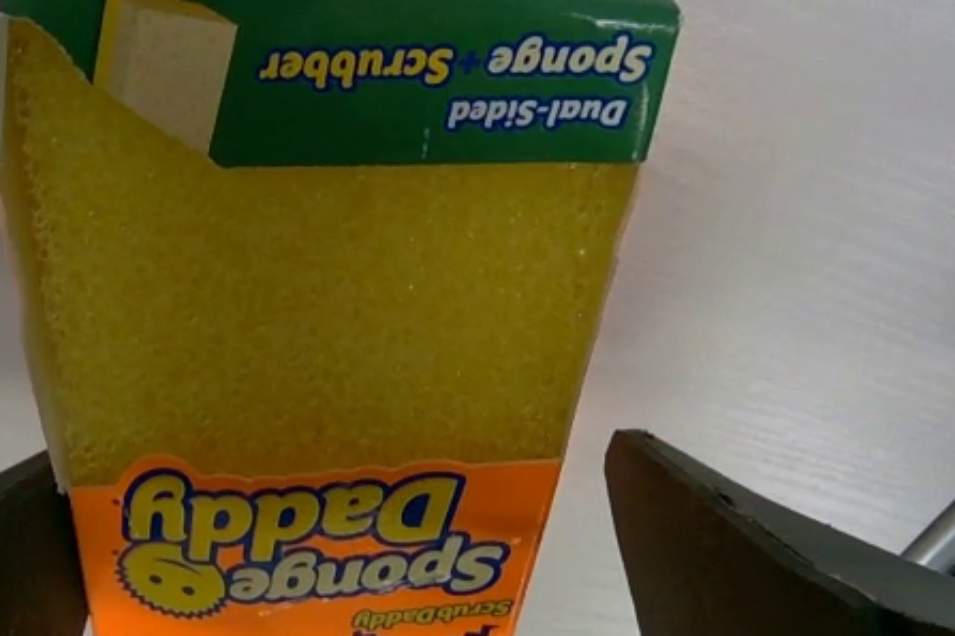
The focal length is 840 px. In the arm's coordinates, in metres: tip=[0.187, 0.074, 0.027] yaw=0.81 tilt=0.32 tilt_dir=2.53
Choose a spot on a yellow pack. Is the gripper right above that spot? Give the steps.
Yellow pack: at (317, 150)
Spot straight below the gripper: (359, 442)
Error right in the picture ≈ -0.003 m
Error up in the picture ≈ 0.064 m
Picture right, in the arm's axes = (cos(yaw), sin(yaw)) = (cos(0.81), sin(0.81)) = (0.689, 0.724)
Picture up, in the arm's axes = (-sin(yaw), cos(yaw)) = (-0.724, 0.689)
Move = error right × picture right + error up × picture up = -0.003 × (0.689, 0.724) + 0.064 × (-0.724, 0.689) = (-0.048, 0.042) m
New position = tip + move = (0.187, 0.074) + (-0.048, 0.042) = (0.139, 0.116) m
Length of the move = √((-0.048)² + 0.042²) = 0.064 m
Lined up (within 0.02 m)? 0.064 ≥ 0.02, so no
